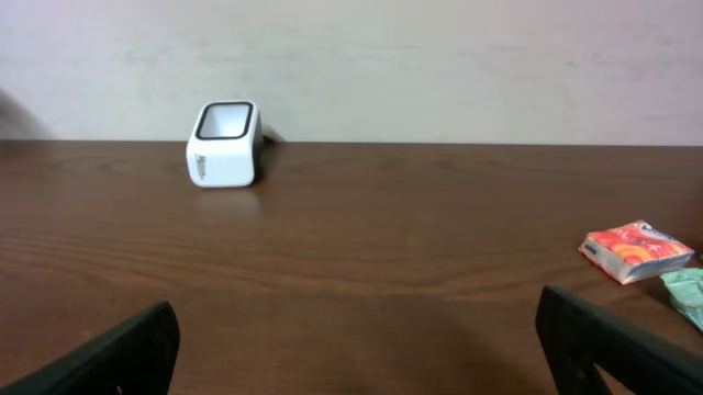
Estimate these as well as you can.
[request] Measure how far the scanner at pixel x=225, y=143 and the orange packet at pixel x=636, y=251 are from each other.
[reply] About 45.7 centimetres apart.
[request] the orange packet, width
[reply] 7.8 centimetres
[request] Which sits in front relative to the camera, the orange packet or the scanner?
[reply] the orange packet
